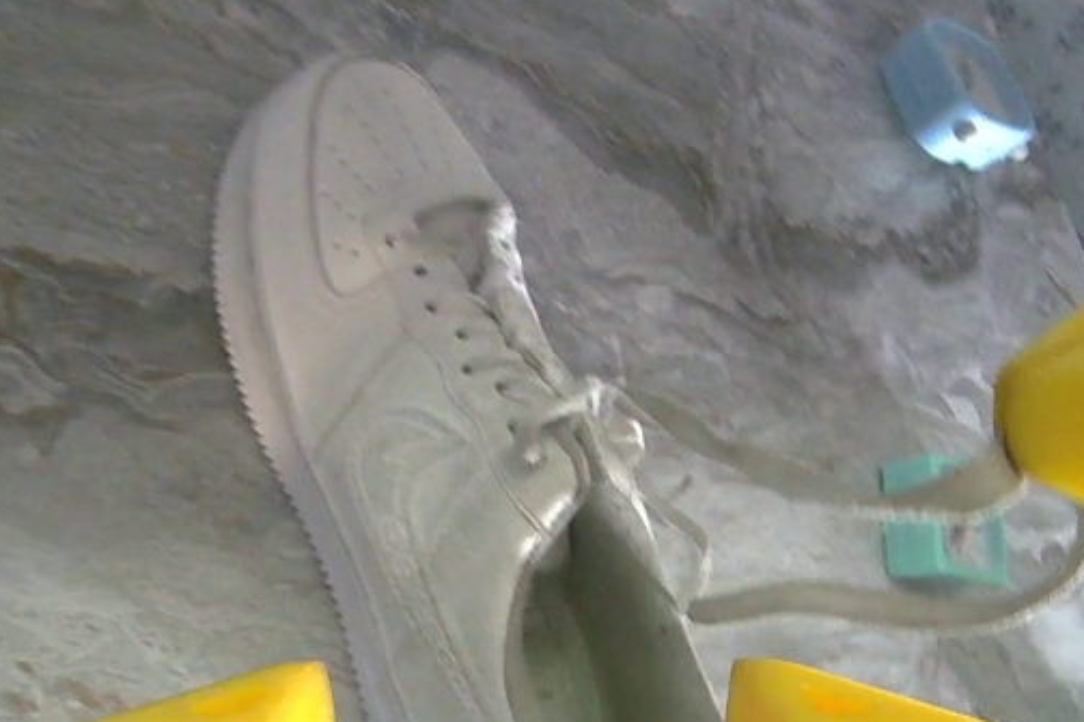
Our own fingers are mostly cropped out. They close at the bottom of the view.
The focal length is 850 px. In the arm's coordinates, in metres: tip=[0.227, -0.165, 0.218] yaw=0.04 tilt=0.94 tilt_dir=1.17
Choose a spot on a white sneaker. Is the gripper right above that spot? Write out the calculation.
White sneaker: at (455, 475)
Going straight down, the gripper lands at: (198, 712)
Gap right in the image ≈ 0.048 m
Gap up in the image ≈ 0.062 m
Image right, in the arm's axes = (cos(yaw), sin(yaw)) = (cos(0.04), sin(0.04)) = (0.999, 0.040)
Image up, in the arm's axes = (-sin(yaw), cos(yaw)) = (-0.040, 0.999)
Move = gap right × image right + gap up × image up = 0.048 × (0.999, 0.040) + 0.062 × (-0.040, 0.999) = (0.045, 0.064) m
New position = tip + move = (0.227, -0.165) + (0.045, 0.064) = (0.272, -0.101) m
Distance to move = √(0.045² + 0.064²) = 0.078 m
Lined up (within 0.02 m)? 0.078 ≥ 0.02, so no
